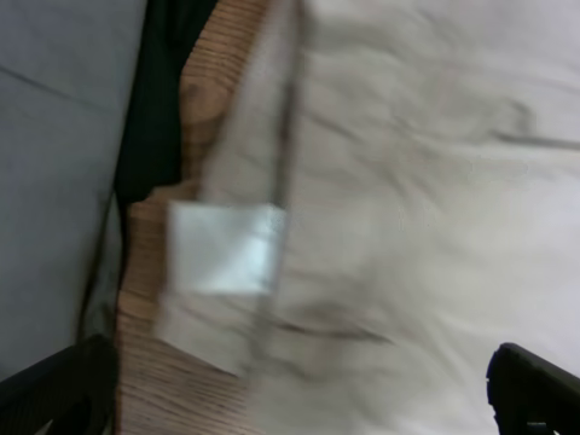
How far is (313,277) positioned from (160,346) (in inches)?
3.79

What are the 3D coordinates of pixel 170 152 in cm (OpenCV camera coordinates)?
(-6.0, -3.3, 20.2)

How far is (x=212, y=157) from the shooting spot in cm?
22.3

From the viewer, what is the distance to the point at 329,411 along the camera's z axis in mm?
232

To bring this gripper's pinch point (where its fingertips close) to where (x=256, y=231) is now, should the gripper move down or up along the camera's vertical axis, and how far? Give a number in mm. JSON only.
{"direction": "up", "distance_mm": 26}

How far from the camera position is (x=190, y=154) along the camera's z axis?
0.729 feet

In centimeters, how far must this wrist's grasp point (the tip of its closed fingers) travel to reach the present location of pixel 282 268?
13.2

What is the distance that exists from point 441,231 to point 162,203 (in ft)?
0.53

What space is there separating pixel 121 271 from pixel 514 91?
0.824 feet

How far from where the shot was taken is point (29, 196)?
0.19m

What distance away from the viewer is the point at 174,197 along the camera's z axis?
8.79 inches

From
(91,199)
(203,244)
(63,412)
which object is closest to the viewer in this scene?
(63,412)

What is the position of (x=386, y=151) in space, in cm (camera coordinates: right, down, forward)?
(5.6, -3.8, 22.6)

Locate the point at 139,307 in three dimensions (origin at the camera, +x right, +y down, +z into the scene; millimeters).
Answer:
(-85, 51, 225)

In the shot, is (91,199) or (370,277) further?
(370,277)

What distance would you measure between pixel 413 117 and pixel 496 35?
2.74 inches

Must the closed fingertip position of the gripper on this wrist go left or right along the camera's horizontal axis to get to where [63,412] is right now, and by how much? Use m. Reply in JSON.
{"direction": "left", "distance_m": 0.048}

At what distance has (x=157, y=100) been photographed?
0.19m

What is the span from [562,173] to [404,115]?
0.10 meters

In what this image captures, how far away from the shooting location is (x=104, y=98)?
18.3 cm

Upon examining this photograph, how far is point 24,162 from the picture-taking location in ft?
0.61

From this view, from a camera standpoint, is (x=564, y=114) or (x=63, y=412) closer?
(x=63, y=412)

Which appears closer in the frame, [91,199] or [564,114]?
[91,199]

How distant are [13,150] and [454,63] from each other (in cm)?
23.5

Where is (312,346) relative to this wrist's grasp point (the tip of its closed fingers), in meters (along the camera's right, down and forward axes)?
(0.010, 0.042, 0.135)

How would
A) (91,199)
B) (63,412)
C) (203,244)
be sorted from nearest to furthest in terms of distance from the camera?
(63,412) → (91,199) → (203,244)

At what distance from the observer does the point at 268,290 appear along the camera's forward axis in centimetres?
22.8
